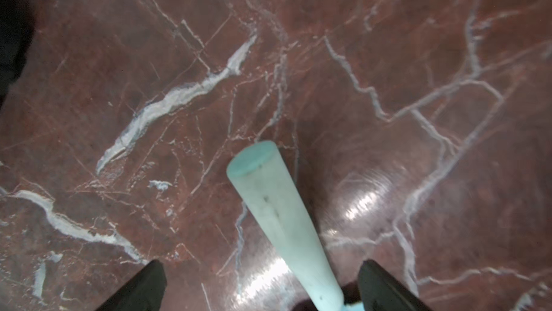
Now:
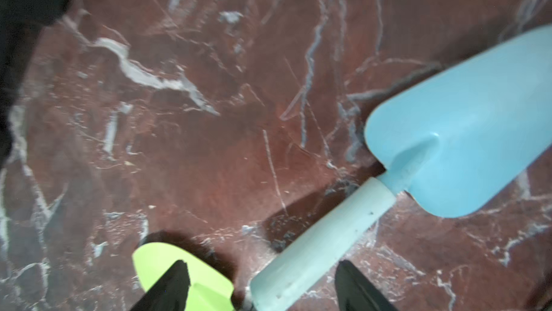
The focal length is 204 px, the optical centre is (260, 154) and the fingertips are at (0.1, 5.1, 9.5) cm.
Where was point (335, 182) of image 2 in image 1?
out of view
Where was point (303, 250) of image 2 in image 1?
out of view
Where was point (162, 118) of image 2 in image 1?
[96, 268]
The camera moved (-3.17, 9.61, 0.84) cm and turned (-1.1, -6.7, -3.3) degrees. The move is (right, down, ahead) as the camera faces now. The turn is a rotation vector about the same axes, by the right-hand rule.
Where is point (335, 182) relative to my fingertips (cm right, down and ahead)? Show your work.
Match in image 1: out of view, so can't triangulate
Depth ~ 13.7 cm
Right of the camera = (x - centre x) * depth / focal length = (335 - 260) * 13.7 / 204 = 5.0 cm
Down from the camera = (y - centre y) * depth / focal length = (182 - 154) * 13.7 / 204 = 1.9 cm
From the fingertips = (right, down, depth) - fingertips = (5.0, 1.9, 13.7) - (0.1, 5.1, 9.5) = (4.9, -3.2, 4.2) cm
Between the fingers? no
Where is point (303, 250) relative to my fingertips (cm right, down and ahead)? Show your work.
Match in image 1: out of view, so can't triangulate
Depth ~ 12.3 cm
Right of the camera ~ 2.6 cm
Down from the camera ~ 5.4 cm
From the fingertips = (right, down, depth) - fingertips = (2.6, 5.4, 12.3) - (0.1, 5.1, 9.5) = (2.5, 0.3, 2.8) cm
Between the fingers? no
